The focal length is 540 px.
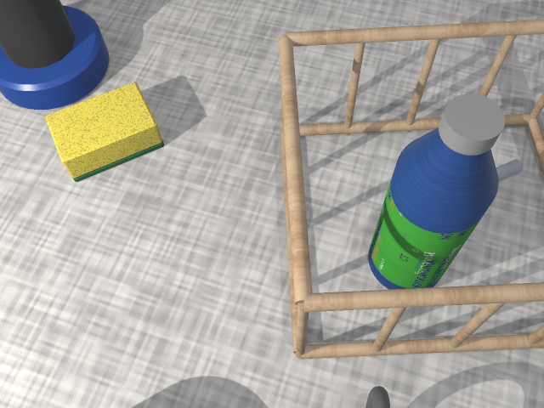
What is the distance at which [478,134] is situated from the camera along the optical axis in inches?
10.63

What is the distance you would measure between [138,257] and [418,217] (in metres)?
0.235

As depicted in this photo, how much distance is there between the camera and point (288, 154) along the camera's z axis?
34.2 cm

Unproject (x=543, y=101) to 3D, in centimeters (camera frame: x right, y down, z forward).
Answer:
(23.4, -8.8, 46.6)

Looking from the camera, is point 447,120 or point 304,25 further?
point 304,25

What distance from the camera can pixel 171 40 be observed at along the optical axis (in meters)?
0.562

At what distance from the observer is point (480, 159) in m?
0.288

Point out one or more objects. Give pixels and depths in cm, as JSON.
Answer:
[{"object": "bottle", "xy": [437, 195], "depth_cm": 30.3}, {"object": "sponge", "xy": [104, 132], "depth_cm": 46.3}]

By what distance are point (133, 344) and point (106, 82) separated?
0.876 ft

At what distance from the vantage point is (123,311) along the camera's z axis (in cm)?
42.3

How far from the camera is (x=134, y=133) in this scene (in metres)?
0.464

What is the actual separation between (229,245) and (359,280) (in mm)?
109

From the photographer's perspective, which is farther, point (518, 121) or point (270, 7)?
point (270, 7)

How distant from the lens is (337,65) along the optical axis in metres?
0.539

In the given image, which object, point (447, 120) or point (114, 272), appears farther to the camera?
point (114, 272)

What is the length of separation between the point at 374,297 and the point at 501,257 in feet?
0.627

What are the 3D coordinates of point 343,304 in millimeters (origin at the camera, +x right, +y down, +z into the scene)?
(39, 55, 294)

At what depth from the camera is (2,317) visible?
0.423m
